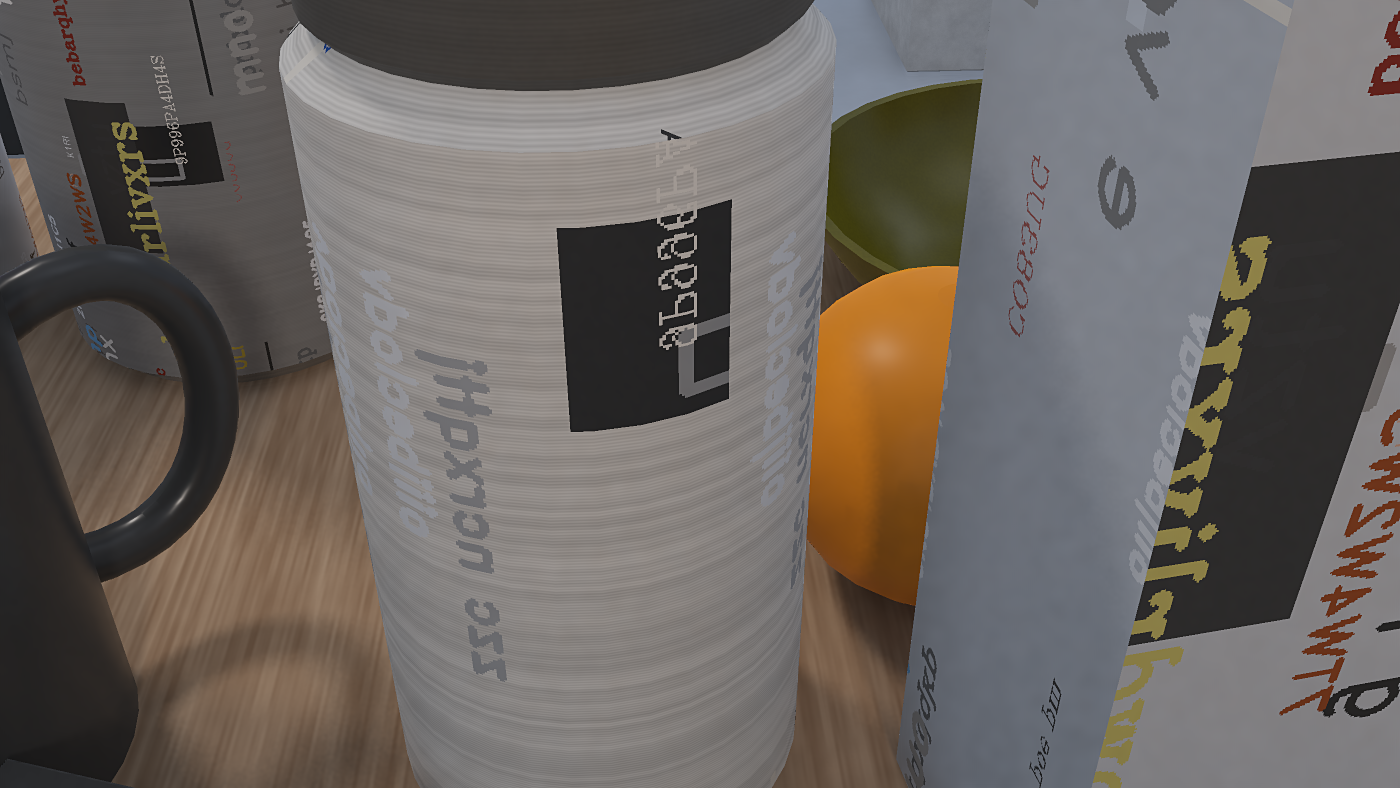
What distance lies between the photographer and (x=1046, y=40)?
0.493 feet

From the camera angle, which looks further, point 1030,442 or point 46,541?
point 46,541

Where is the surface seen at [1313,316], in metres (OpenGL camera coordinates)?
(0.058, 0.007, -0.127)

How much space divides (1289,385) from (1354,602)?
0.037 m

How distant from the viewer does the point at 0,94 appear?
2.537 meters

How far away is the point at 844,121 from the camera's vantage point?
1.274 ft

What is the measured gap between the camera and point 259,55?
0.295 meters

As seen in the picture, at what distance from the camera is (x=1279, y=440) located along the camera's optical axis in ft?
0.446

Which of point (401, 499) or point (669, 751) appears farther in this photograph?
point (669, 751)

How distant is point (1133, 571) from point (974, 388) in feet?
0.145

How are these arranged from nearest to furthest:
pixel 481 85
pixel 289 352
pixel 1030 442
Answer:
pixel 481 85 < pixel 1030 442 < pixel 289 352

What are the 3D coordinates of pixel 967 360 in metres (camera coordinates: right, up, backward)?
(0.037, 0.005, -0.185)

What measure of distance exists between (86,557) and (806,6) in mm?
157

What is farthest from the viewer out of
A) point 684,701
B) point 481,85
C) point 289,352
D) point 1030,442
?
point 289,352

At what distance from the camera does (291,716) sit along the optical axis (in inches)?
9.91

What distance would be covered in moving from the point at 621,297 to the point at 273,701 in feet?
0.460

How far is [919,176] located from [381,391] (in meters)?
0.263

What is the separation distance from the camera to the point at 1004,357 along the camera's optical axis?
17.3 cm

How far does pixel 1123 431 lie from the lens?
144mm

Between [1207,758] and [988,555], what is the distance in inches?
1.50

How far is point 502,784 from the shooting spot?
208 mm

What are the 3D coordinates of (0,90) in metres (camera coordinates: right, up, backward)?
(-1.318, 0.572, -2.533)

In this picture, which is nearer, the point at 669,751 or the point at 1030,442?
the point at 1030,442
